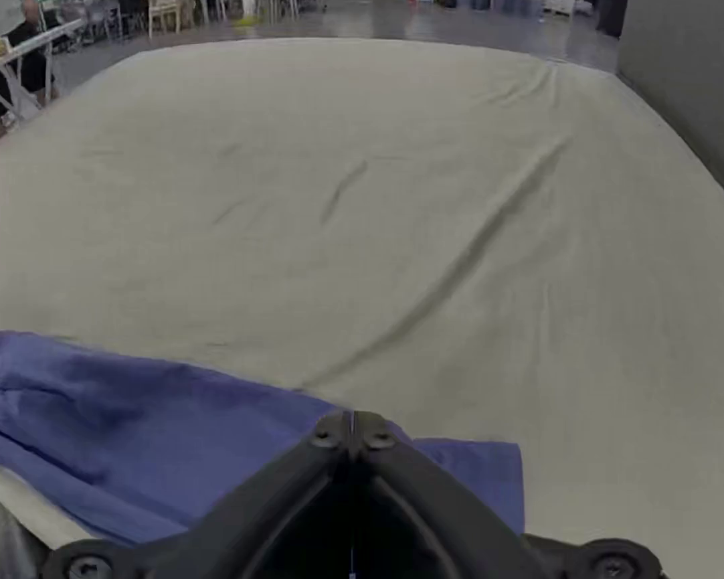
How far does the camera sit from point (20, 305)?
0.365 m

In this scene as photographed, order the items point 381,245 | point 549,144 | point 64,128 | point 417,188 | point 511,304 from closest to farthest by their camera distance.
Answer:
point 511,304 → point 381,245 → point 417,188 → point 549,144 → point 64,128

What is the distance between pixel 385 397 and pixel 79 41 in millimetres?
7918

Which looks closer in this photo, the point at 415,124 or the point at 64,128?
the point at 415,124

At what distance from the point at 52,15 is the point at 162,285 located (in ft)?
27.552

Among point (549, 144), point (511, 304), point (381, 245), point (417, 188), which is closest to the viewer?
point (511, 304)

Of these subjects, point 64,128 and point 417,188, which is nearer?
point 417,188

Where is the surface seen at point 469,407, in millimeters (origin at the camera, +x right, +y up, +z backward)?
(90, -100, -303)

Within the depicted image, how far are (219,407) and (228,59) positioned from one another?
1.136 meters

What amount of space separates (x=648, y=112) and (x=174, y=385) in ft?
3.867

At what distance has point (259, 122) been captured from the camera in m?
0.658

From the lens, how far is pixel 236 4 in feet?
13.623

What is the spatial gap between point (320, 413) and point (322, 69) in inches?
34.97

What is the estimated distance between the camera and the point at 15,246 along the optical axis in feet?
1.444

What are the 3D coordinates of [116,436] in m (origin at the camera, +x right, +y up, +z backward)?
(-0.210, -0.133, -0.272)

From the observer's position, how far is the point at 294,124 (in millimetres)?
647

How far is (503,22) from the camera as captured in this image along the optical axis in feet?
13.689

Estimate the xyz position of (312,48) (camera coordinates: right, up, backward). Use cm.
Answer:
(-15.7, 76.7, -104.6)

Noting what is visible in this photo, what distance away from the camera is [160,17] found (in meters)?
4.042

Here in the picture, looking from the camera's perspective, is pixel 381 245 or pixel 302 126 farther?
pixel 302 126

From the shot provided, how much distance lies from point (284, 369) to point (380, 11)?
18.154 feet

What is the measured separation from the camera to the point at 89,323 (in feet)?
1.161

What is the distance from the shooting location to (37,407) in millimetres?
264
